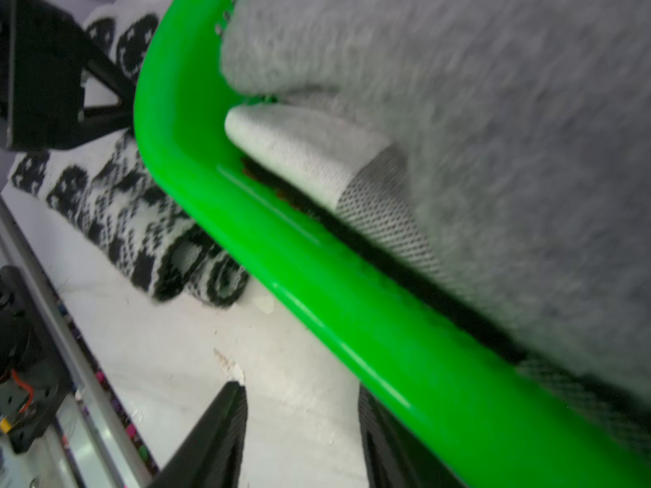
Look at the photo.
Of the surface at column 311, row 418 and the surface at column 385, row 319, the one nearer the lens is the surface at column 385, row 319.
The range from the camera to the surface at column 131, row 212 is 0.163 meters.
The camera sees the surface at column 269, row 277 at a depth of 0.075 meters.
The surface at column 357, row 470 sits 0.142 meters from the camera.
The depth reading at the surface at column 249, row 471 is 0.159 meters.
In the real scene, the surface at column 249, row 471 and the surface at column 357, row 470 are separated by 0.066 meters, point to point.
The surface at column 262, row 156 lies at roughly 0.113 meters from the camera.
